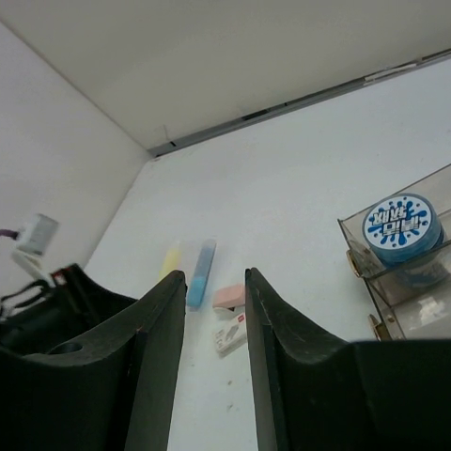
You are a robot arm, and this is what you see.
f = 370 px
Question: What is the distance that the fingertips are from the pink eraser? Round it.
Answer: 31 centimeters.

